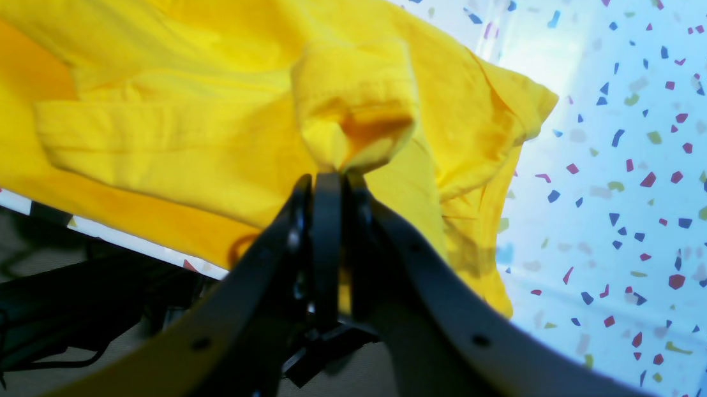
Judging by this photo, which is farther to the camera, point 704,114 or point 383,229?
point 704,114

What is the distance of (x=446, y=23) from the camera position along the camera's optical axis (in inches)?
10.47

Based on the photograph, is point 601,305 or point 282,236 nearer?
point 282,236

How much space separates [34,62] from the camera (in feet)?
0.72

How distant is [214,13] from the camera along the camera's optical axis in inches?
8.64

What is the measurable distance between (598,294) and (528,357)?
0.28 metres

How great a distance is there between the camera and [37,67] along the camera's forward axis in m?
0.22

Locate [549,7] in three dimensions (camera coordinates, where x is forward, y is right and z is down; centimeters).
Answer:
(27.5, 14.9, -14.6)

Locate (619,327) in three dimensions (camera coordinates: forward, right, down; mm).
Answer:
(275, 204, 99)

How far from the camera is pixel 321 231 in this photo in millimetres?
92

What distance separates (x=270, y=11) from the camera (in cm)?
21.5

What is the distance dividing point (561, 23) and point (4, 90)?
39.9 cm

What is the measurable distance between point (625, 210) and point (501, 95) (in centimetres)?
14.3

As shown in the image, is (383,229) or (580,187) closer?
(383,229)

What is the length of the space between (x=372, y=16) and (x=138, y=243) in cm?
22.4

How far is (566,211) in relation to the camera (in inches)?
10.89

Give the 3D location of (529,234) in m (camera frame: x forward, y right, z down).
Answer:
(0.272, 0.134, 0.028)

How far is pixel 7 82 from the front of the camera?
0.22m

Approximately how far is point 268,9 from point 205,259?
16.6cm

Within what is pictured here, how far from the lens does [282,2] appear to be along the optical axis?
215mm
